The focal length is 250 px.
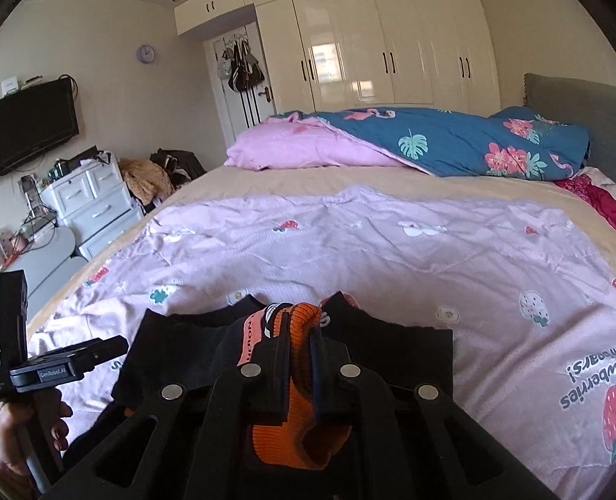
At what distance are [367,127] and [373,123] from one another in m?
0.030

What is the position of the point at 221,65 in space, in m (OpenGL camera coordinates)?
(-1.078, 2.390, -2.478)

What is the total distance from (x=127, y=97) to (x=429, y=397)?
2646mm

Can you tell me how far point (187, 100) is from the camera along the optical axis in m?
2.345

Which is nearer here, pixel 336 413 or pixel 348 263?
pixel 336 413

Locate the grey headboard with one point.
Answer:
(582, 110)

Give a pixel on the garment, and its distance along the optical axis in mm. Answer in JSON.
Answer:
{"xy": [384, 345], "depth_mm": 253}

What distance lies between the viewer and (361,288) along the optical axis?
1.181 ft

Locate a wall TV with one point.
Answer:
(29, 123)

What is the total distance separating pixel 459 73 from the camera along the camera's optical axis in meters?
1.704

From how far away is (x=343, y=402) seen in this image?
0.067 meters

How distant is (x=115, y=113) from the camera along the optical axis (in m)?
1.459

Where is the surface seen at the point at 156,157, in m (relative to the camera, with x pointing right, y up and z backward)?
(-1.322, 0.828, -1.842)

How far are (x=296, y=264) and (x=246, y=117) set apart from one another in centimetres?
311.9

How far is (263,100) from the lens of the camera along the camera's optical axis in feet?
8.671

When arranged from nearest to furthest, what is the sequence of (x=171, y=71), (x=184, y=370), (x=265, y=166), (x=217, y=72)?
(x=184, y=370)
(x=265, y=166)
(x=171, y=71)
(x=217, y=72)

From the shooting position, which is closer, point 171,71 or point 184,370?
point 184,370

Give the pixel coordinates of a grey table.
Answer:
(45, 259)

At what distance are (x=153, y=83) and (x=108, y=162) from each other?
1.336 m

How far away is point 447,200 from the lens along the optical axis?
1.783 ft

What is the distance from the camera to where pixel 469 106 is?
1.877m
